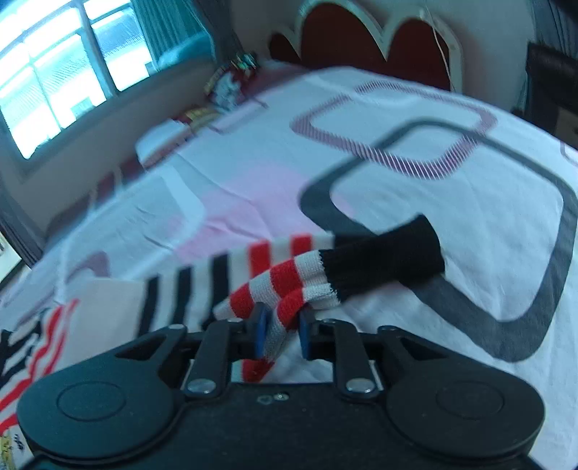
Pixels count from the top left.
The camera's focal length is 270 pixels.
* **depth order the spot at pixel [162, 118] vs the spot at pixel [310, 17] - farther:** the spot at pixel [162, 118]
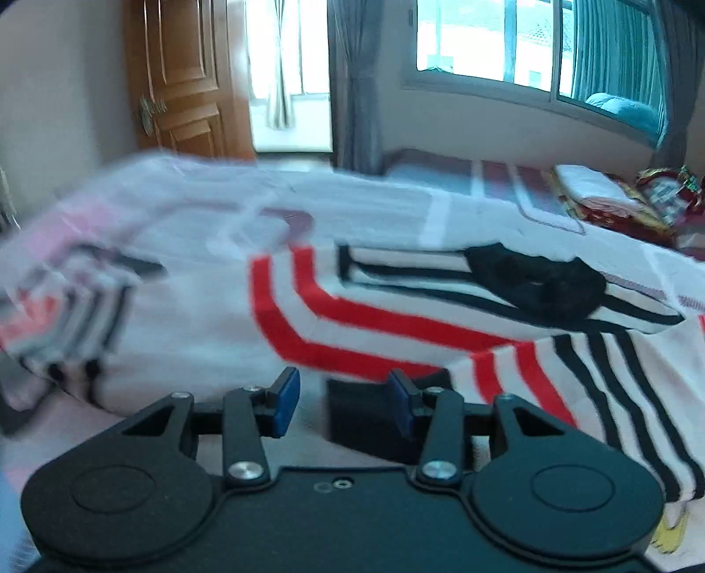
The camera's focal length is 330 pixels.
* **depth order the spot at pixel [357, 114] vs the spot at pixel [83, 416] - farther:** the spot at pixel [357, 114]
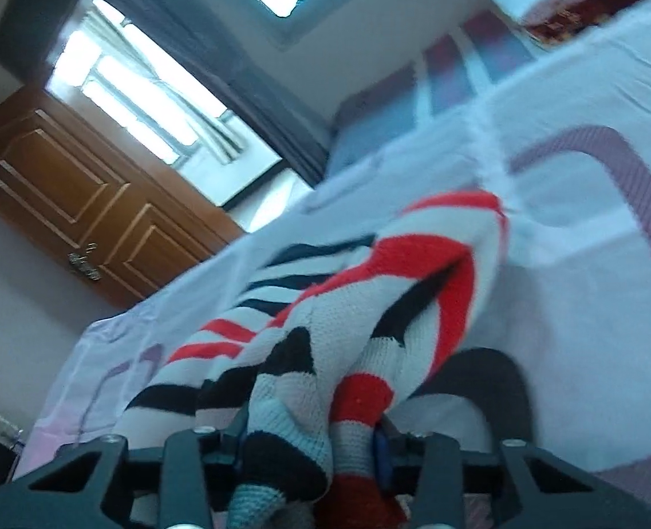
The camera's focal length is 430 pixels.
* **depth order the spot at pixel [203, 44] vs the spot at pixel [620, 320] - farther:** the spot at pixel [203, 44]
